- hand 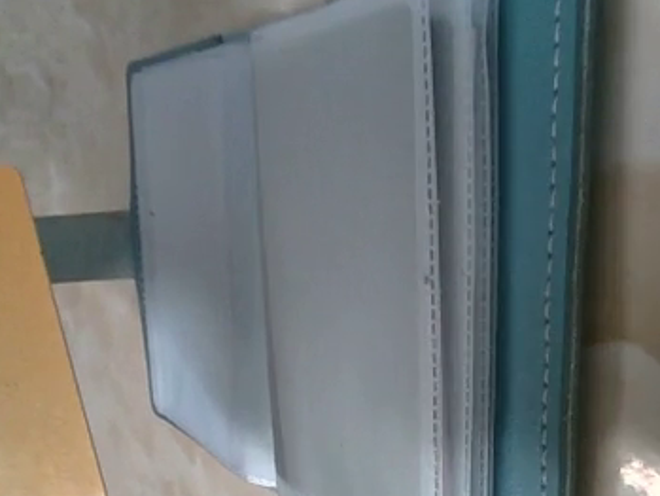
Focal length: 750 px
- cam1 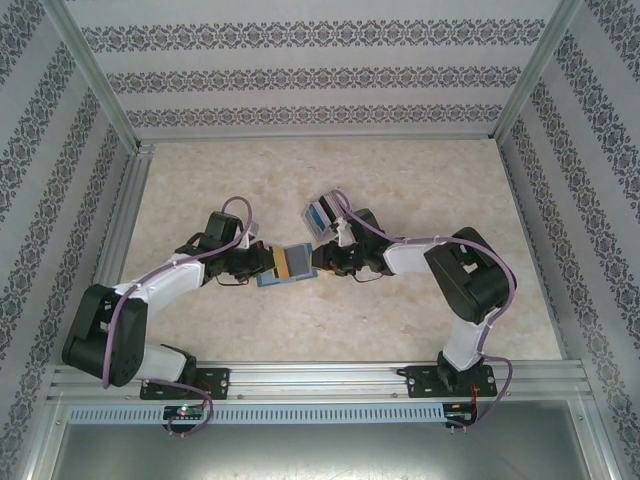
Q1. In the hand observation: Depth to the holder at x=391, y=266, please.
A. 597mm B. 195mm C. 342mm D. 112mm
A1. D

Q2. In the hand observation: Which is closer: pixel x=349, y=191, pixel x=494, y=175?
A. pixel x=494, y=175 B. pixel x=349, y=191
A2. A

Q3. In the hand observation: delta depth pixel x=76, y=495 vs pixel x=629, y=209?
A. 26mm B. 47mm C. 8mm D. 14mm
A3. B

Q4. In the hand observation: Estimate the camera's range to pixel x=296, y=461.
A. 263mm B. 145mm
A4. B

